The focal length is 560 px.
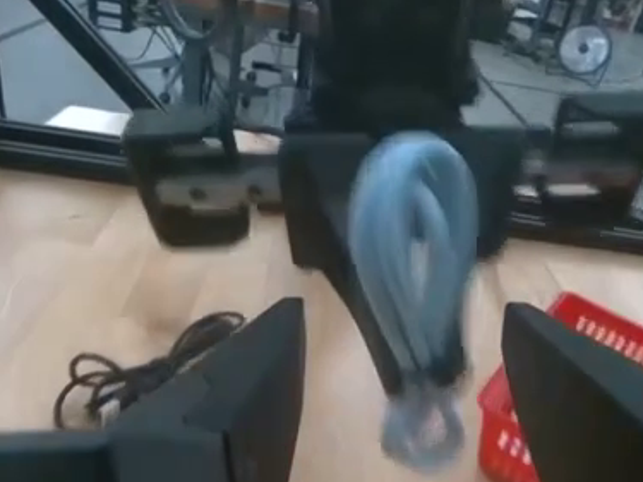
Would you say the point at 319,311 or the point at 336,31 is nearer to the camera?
the point at 336,31

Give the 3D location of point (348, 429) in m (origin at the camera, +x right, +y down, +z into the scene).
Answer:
(0.017, 0.113, 0.335)

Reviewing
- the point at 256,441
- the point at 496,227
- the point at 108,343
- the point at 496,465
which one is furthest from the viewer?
the point at 108,343

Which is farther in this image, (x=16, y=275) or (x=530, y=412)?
(x=16, y=275)

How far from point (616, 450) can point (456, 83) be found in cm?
15.1

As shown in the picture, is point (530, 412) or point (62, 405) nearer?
point (530, 412)

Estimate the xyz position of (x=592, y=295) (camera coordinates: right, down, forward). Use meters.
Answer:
(0.254, 0.052, 0.506)

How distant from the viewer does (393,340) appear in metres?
0.128

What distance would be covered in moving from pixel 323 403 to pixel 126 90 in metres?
0.342

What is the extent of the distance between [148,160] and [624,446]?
0.161m

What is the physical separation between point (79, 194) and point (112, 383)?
26.3cm

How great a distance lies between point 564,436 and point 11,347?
0.360 metres

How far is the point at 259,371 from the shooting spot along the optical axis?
74 millimetres

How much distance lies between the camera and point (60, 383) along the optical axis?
13.34 inches

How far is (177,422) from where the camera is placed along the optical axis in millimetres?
61

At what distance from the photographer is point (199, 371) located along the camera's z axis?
7.4 cm

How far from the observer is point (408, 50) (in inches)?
7.31

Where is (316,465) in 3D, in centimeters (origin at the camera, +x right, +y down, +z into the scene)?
(-0.2, 12.5, 31.1)

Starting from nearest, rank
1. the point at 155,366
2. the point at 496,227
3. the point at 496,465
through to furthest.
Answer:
the point at 496,227 → the point at 496,465 → the point at 155,366

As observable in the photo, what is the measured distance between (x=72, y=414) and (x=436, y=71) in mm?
268

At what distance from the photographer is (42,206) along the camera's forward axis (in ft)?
1.655

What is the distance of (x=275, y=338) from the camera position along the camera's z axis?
0.280ft

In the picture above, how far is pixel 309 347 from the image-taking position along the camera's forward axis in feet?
1.292
